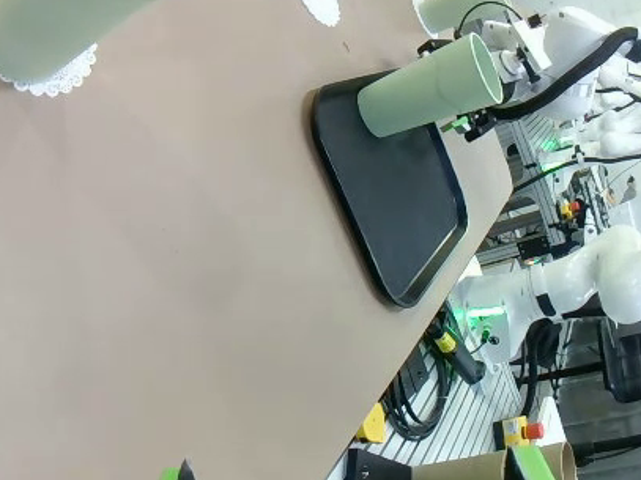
Query: If the image is split into two equal columns numbered 0 and 1 from the right, which holds the pale green cup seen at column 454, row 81, column 1 or column 0?
Result: column 0
Query: The pale green cup should sit in the middle of the final image. Trimming is not allowed, only adding canvas: which side, right or left?
Result: right
